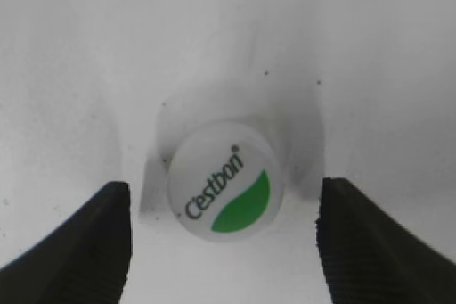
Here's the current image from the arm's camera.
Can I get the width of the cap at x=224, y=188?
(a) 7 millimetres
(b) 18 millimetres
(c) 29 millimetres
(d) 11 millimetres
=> c
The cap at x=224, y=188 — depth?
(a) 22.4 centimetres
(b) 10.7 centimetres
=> b
